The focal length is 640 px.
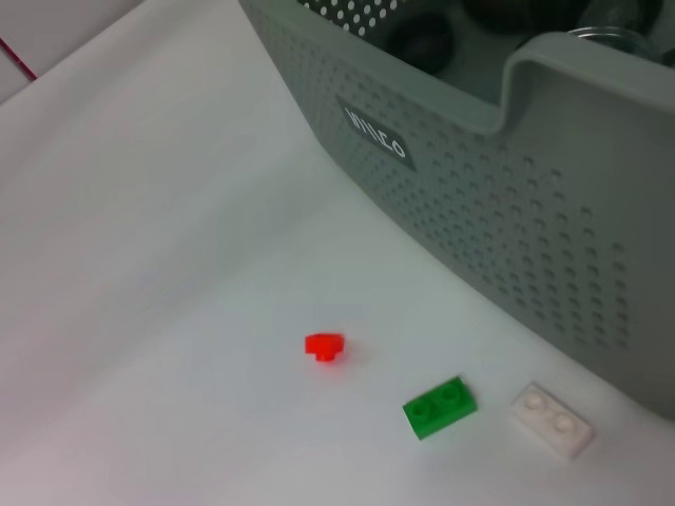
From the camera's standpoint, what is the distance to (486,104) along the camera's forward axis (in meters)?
0.19

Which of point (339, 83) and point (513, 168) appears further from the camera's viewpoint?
point (339, 83)

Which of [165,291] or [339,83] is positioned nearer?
[339,83]

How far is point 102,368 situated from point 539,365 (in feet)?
0.87

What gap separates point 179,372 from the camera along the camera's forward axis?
38.0 cm

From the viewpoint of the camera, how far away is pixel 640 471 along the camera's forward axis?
0.860 feet

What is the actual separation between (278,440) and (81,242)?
0.25 metres

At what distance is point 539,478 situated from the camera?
275mm

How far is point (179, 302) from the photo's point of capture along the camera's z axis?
1.354 feet

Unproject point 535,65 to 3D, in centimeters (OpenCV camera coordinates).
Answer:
(4.4, -4.4, 14.7)

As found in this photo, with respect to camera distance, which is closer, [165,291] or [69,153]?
[165,291]

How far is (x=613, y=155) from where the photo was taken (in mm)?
158

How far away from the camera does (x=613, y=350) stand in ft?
0.81

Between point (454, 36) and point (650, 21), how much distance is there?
0.414 ft

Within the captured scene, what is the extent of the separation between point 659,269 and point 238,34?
47.9 cm

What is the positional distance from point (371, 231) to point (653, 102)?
0.27m

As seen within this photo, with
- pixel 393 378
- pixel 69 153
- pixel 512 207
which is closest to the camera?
pixel 512 207

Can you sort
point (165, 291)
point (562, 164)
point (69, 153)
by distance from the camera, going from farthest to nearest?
point (69, 153) > point (165, 291) > point (562, 164)

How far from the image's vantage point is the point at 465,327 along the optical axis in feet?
1.07

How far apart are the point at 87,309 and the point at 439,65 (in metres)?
0.30

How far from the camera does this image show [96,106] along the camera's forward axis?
1.948 ft

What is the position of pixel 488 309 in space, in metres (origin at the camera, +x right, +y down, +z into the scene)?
(0.074, 0.027, 0.328)

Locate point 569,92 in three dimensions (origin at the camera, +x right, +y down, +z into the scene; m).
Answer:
(0.052, -0.038, 0.150)
